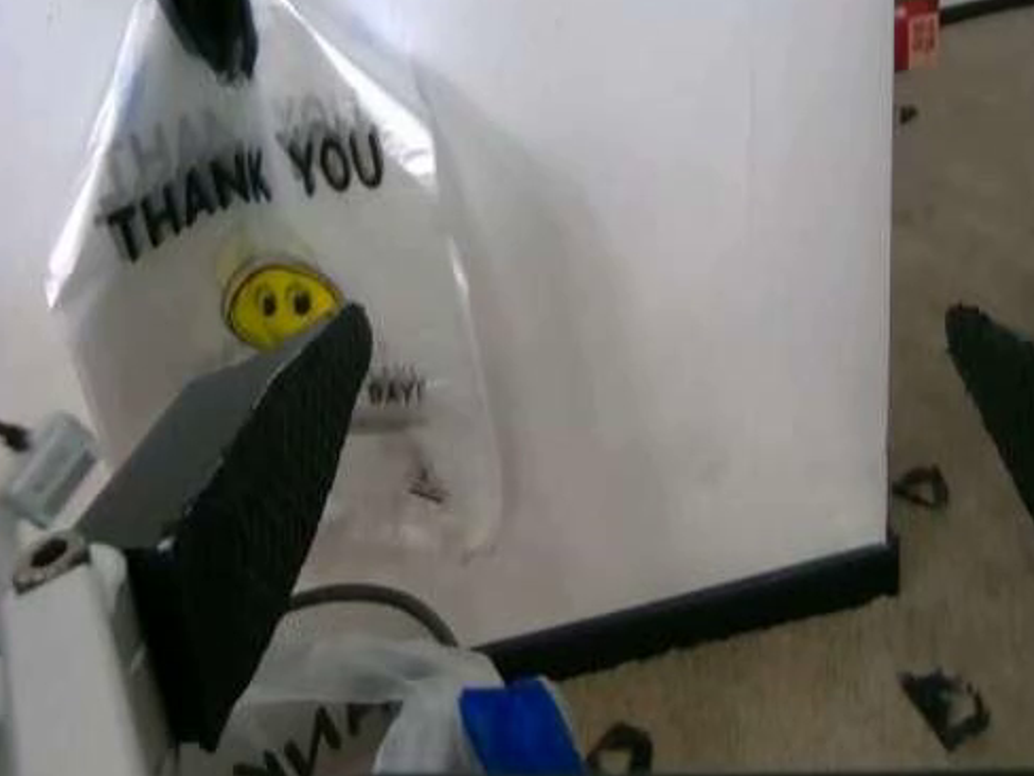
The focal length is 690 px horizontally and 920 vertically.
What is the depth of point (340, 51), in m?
0.470
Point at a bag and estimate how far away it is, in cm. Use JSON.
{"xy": [257, 191], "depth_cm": 52.5}
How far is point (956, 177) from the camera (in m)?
1.576
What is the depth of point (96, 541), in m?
0.069
